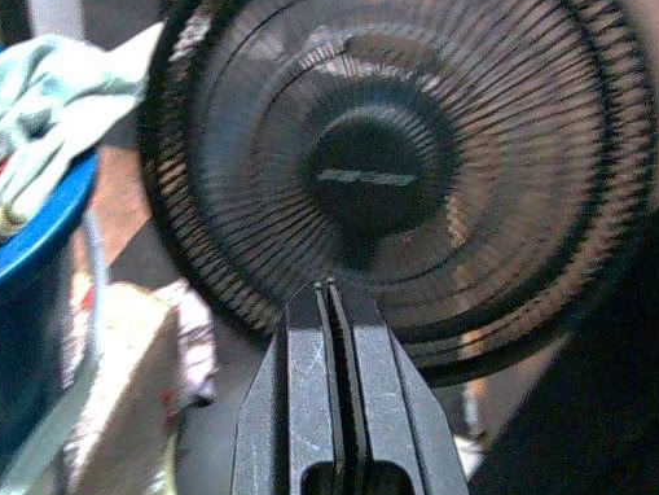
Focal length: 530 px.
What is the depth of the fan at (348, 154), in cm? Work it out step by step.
Physical size ≈ 34.2 cm
Opposite edges: (141, 154), (654, 154)
Size in the image = 654 - 141 = 513 px
Depth = focal length · physical size / size in the image = 530 · 34.2 / 513 = 35.3 cm
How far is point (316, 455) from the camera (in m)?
0.07
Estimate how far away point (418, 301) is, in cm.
38.4
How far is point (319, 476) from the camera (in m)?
0.07
